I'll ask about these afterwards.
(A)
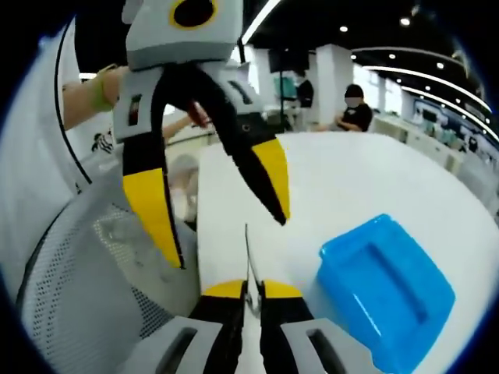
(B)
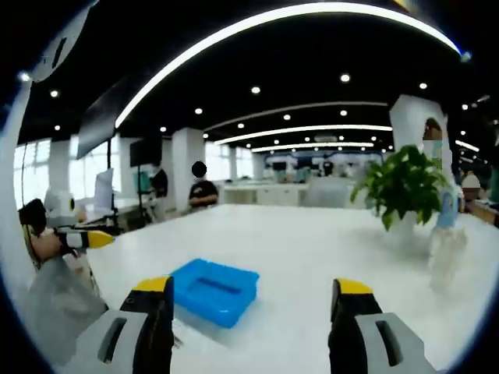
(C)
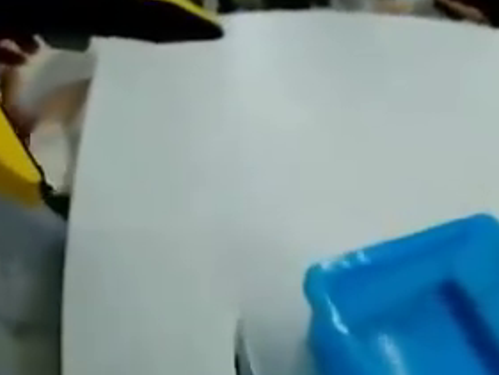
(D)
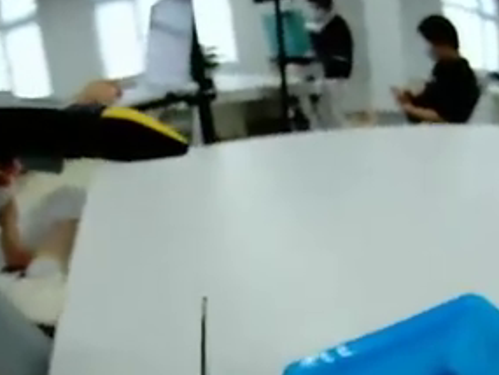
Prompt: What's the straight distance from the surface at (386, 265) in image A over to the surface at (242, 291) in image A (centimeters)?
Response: Around 19.5 cm.

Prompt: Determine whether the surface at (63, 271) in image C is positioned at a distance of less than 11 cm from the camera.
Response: No.

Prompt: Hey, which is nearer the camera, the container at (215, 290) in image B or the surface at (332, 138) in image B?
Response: The container at (215, 290) in image B.

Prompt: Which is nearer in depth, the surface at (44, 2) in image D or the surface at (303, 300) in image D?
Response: The surface at (303, 300) in image D.

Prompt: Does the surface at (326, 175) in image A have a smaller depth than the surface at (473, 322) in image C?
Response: No.

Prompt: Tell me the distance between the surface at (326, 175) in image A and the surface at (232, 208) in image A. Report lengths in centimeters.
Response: Around 23.3 cm.

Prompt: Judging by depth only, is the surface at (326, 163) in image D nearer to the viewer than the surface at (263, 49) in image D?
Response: Yes.

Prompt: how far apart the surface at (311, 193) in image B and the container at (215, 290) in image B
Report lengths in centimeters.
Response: Around 146.3 cm.

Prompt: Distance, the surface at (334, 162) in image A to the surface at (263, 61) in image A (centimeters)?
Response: Around 392.9 cm.

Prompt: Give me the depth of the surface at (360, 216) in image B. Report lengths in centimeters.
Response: Around 78.3 cm.

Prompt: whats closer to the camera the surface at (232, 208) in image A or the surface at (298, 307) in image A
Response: The surface at (298, 307) in image A.

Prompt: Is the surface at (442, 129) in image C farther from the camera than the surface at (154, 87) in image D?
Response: No.

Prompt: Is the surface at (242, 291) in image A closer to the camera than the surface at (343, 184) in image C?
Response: Yes.

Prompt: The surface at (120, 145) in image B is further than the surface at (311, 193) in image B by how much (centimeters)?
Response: Around 132.6 cm.

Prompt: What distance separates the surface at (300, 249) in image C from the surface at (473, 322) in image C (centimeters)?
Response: Around 11.6 cm.

